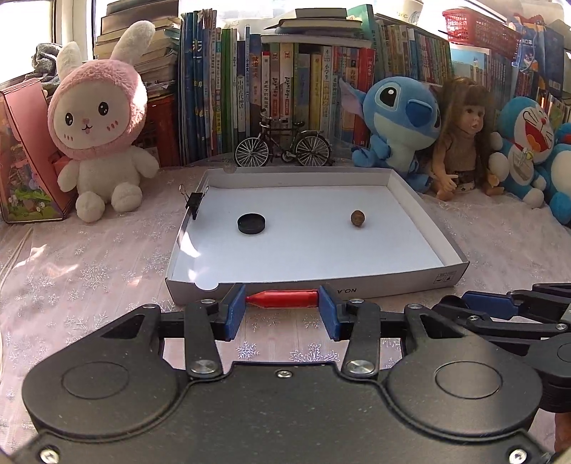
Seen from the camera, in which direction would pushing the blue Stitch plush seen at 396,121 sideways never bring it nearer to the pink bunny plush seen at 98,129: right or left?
right
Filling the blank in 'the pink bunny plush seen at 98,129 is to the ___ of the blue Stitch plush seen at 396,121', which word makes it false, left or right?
right
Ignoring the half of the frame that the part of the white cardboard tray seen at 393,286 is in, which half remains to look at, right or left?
left
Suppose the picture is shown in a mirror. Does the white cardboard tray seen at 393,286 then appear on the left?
yes
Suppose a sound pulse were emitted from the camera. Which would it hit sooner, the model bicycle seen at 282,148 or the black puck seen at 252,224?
the black puck
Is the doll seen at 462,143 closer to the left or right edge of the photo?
right
